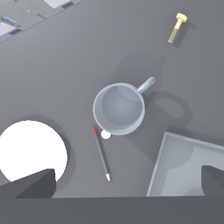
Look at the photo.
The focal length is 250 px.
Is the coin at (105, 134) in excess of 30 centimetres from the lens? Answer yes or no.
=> Yes.
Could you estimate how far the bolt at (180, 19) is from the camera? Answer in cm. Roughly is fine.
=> Estimated at 44 centimetres.
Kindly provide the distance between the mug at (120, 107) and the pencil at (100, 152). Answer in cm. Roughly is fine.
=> About 10 centimetres, straight-line.
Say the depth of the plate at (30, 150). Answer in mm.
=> I'd say 516 millimetres.
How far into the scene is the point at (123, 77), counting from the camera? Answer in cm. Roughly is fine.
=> The camera is 48 centimetres from the point at (123, 77).
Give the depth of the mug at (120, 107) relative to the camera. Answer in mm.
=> Roughly 483 millimetres from the viewpoint.
